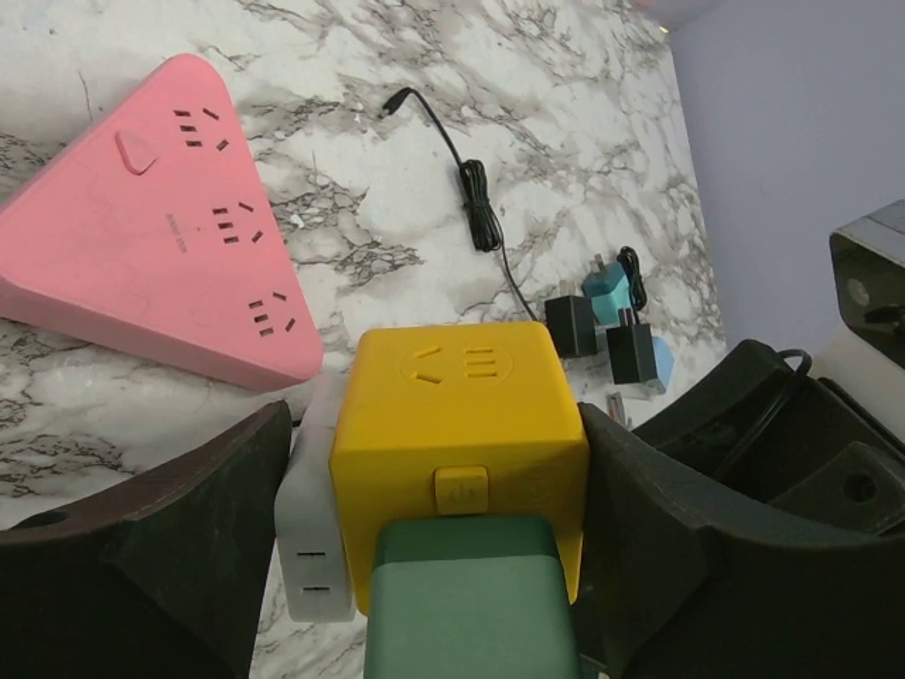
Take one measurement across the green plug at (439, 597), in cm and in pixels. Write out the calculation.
Actual size ≈ 4.1 cm
Endpoints: (371, 597), (566, 597)
Size in the image = 566 − 371 = 195 px
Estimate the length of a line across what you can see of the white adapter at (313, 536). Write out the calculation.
Actual size ≈ 5.7 cm
Endpoints: (309, 407), (316, 622)
Size in the image = √((316 − 309)² + (622 − 407)²) = 215 px
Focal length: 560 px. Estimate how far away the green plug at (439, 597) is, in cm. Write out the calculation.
Depth = focal length × actual size ÷ size in the image = 560 × 4.1 ÷ 195 = 11.8 cm
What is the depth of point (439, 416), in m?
0.126
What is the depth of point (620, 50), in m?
0.644
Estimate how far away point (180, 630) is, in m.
0.087
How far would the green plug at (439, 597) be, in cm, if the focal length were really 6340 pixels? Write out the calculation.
Depth = focal length × actual size ÷ size in the image = 6340 × 4.1 ÷ 195 = 133.3 cm
